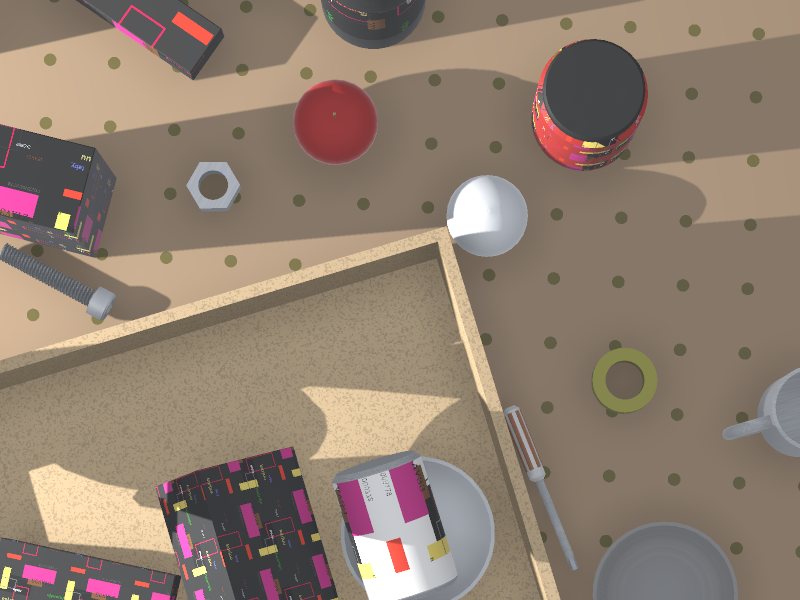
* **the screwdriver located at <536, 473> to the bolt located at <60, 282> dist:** 0.42 meters
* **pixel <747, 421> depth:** 2.39 meters
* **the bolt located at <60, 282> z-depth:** 2.47 meters
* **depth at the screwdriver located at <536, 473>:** 2.46 meters
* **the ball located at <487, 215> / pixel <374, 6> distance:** 0.21 meters
